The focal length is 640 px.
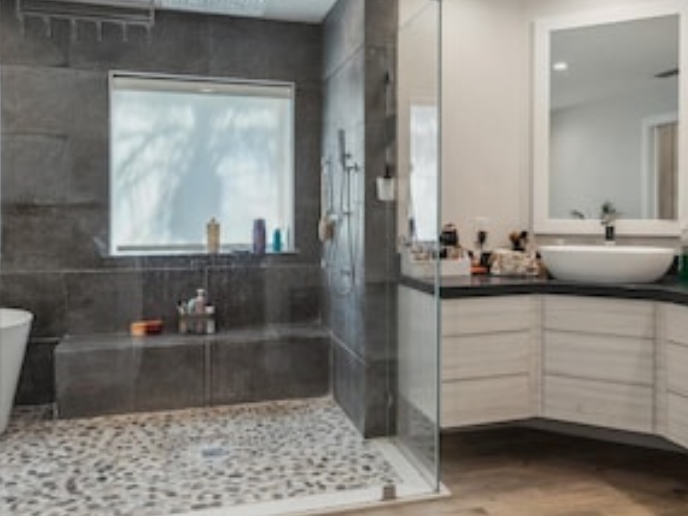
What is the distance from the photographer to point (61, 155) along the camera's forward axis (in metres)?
2.85

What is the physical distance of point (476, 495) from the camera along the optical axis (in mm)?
2776

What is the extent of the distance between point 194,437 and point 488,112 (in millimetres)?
2276

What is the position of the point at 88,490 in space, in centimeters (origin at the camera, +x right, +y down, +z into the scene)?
(-108, 98, 278)

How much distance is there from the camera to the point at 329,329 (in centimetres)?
329

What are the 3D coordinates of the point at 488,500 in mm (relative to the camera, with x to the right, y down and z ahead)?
(619, 1022, 2729)

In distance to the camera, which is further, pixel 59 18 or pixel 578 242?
pixel 578 242

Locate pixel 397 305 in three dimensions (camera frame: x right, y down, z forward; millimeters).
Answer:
(278, 235, 3272)

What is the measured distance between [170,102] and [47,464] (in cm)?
177

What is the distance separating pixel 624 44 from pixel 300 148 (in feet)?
5.86

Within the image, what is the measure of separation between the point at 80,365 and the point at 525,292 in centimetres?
220

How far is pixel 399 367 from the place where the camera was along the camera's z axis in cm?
326

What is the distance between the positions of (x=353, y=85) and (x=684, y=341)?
193cm

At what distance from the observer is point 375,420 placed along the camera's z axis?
10.8 ft

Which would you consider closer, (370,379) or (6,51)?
(6,51)

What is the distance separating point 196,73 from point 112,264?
0.96m

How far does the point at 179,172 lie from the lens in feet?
9.51

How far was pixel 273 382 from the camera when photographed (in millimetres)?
3303

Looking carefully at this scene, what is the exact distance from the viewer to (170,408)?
3.16 meters

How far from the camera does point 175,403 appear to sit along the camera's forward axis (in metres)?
3.17

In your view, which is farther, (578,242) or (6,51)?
(578,242)
